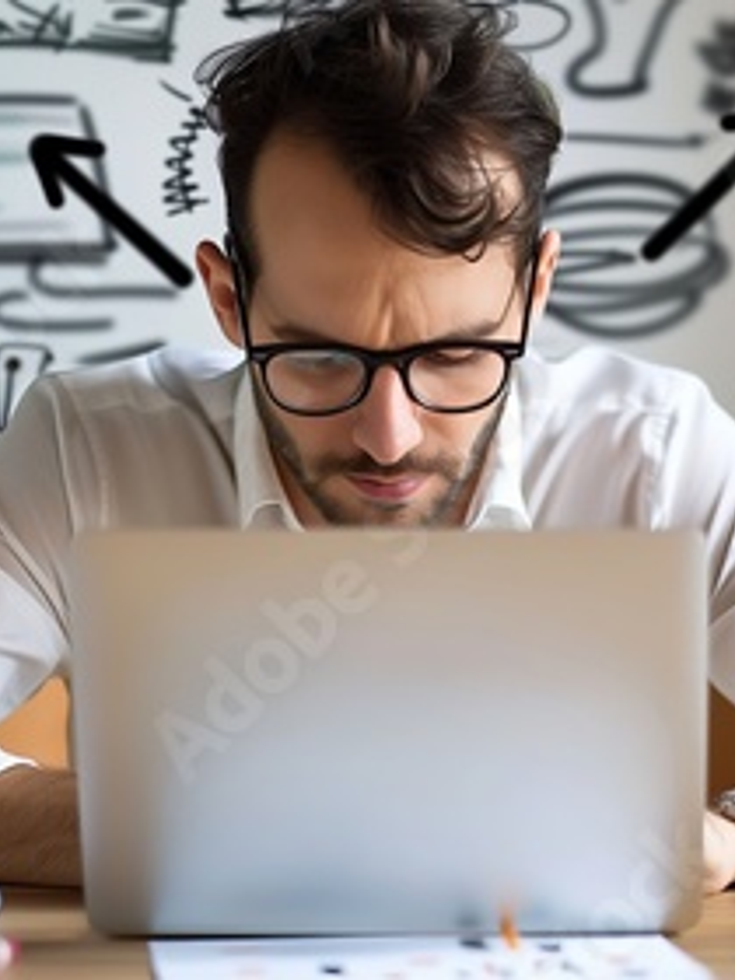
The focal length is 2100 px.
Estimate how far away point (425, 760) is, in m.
1.008
